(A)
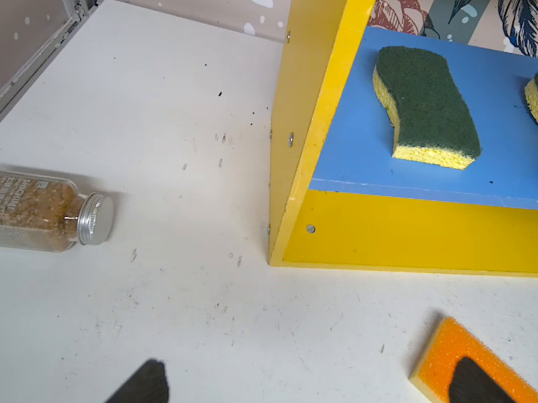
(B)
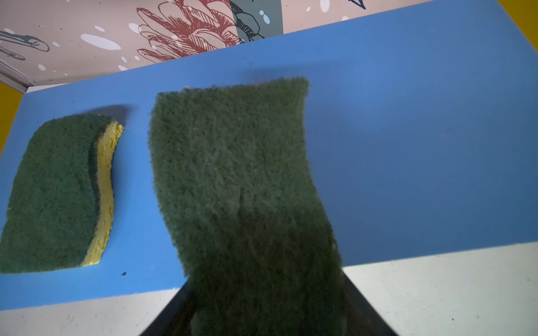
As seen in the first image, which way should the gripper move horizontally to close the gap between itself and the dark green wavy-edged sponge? right
